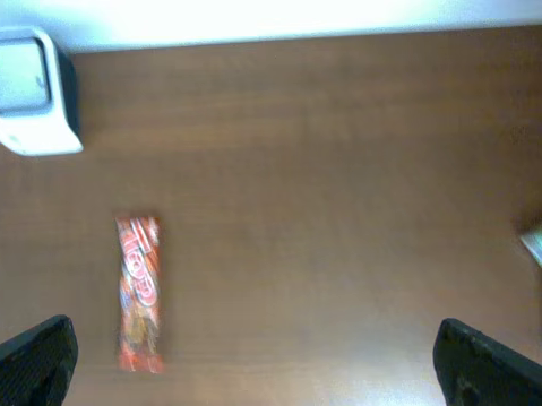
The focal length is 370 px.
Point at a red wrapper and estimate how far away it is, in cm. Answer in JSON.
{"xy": [139, 357], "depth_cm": 43.1}
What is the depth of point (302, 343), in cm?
43.6
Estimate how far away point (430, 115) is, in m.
0.495
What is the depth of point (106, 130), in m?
0.487
